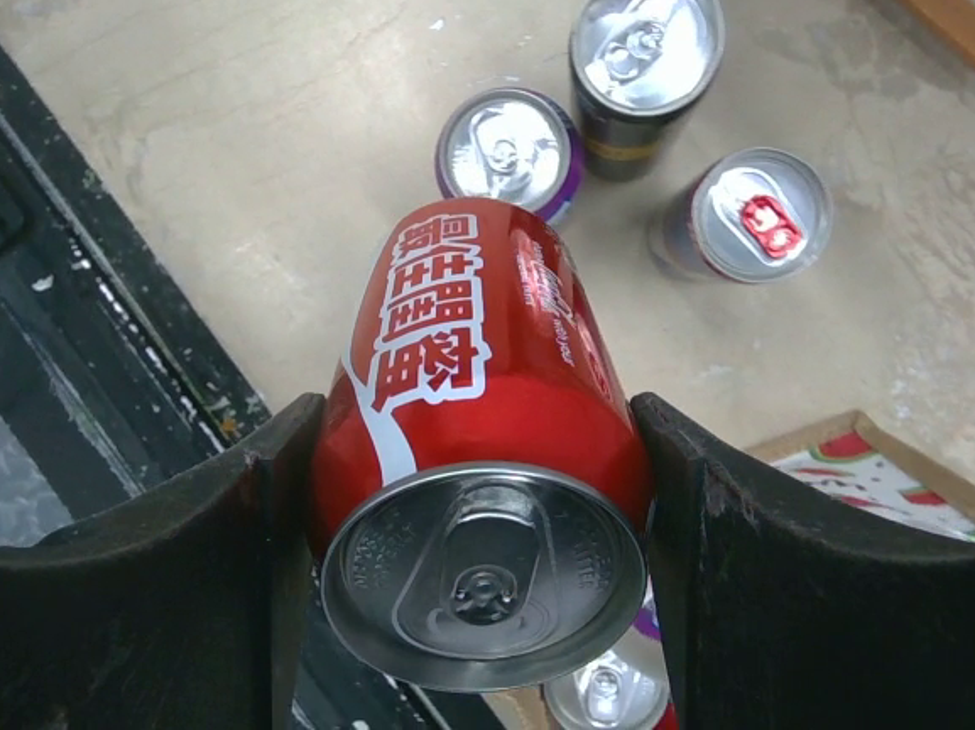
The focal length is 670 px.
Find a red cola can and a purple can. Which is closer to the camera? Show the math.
Red cola can: at (482, 477), depth ≈ 9.9 cm
Purple can: at (507, 146), depth ≈ 27.8 cm
Comparison: 9.9 < 27.8
Closer to the camera: red cola can
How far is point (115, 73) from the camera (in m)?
0.411
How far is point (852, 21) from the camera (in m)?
0.365
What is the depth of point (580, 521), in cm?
10.6
